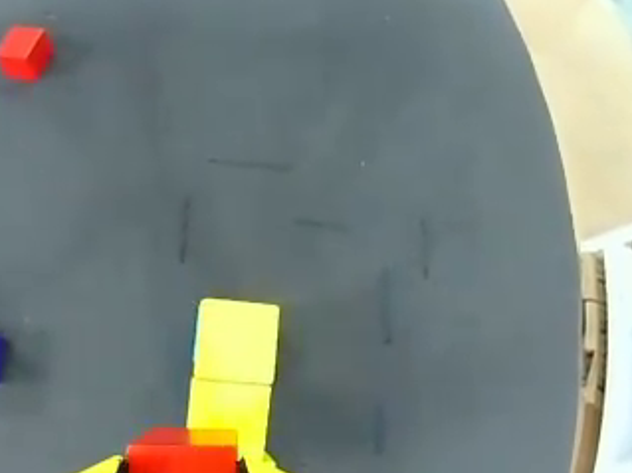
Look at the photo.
The distance between the lens and pixel (x=529, y=232) is 32.5 centimeters.
The estimated depth of pixel (x=450, y=224) from the camera is 29.9 centimeters.
The range from the camera to pixel (x=175, y=329) is 22.5 centimeters.
